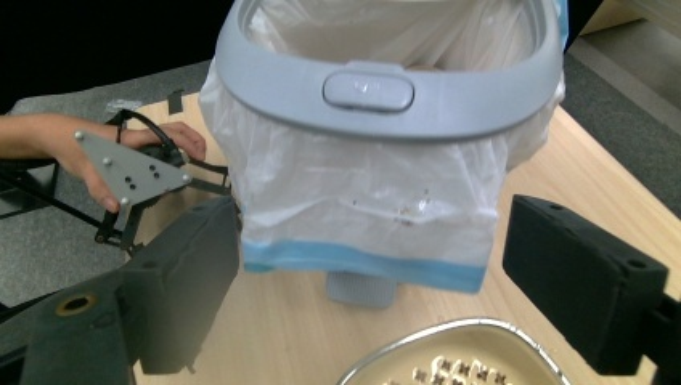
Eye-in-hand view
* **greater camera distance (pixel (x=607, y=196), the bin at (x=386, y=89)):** pixel (x=607, y=196)
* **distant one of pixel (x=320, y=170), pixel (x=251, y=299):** pixel (x=251, y=299)
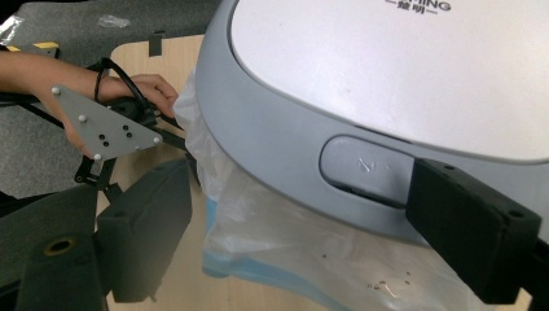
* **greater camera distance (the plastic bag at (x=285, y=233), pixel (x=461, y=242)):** the plastic bag at (x=285, y=233)
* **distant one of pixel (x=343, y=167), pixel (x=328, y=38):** pixel (x=328, y=38)
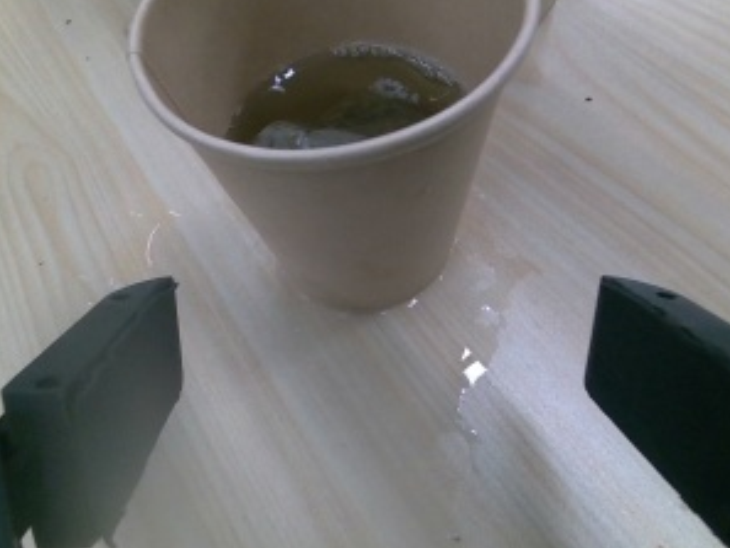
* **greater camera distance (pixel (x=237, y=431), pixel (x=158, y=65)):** pixel (x=237, y=431)
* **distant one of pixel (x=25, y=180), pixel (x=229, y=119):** pixel (x=25, y=180)
